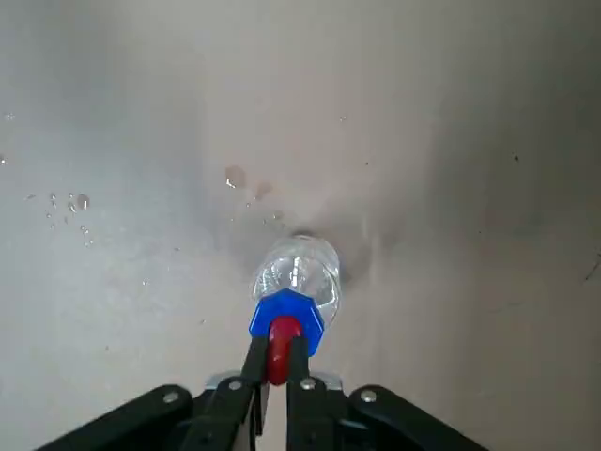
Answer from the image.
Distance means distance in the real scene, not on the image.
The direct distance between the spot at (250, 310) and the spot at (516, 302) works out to 202 mm.
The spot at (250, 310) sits 287 mm from the camera.
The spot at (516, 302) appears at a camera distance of 269 mm.
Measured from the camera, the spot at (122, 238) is 286 mm away.
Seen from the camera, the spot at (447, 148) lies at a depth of 255 mm.
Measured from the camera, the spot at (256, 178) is 269 mm away.
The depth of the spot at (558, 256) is 261 mm.
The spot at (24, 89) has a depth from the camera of 273 mm.
